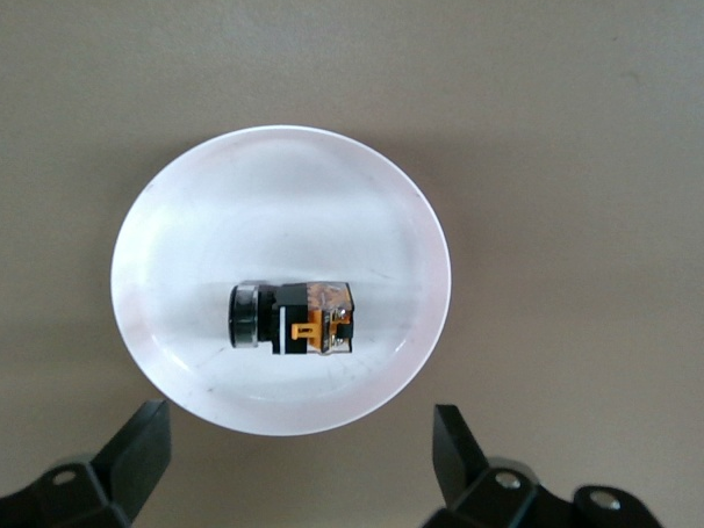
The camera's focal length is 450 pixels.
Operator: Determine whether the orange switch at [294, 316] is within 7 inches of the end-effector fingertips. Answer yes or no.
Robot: Yes.
